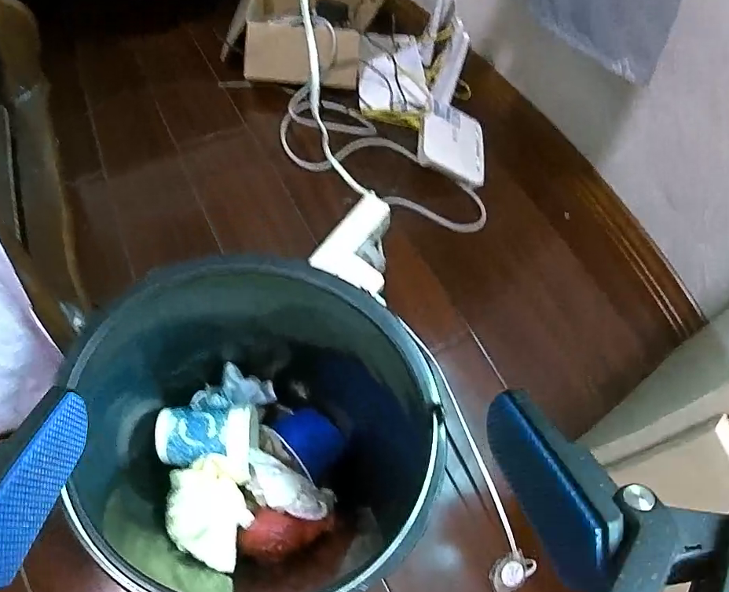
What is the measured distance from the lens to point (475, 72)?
82.4 centimetres

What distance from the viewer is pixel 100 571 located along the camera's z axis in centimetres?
38.6

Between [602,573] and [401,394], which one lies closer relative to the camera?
[602,573]

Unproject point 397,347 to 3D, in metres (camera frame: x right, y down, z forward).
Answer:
(0.022, 0.033, 0.313)

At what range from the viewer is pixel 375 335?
32.7cm

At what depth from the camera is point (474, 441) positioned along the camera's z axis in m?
0.543

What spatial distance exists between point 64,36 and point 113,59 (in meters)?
0.181

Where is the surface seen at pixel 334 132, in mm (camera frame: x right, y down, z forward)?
(-44, -257, 732)

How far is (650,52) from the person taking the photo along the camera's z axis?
0.399 metres

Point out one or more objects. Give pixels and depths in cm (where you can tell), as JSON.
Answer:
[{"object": "white router", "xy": [454, 143], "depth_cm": 72.2}, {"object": "blue patterned paper cup", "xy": [194, 436], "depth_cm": 38.9}, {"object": "cardboard box", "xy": [295, 41]}, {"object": "dark round trash bin", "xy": [405, 339], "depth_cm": 31.4}]

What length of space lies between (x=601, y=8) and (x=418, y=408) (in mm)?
437

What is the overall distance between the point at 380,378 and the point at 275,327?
0.319ft

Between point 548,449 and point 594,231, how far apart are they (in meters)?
0.739

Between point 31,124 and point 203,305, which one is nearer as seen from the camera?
point 203,305

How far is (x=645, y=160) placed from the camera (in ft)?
2.025

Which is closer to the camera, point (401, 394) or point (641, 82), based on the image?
point (401, 394)

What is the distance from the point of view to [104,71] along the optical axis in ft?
2.394

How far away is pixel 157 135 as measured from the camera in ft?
2.217
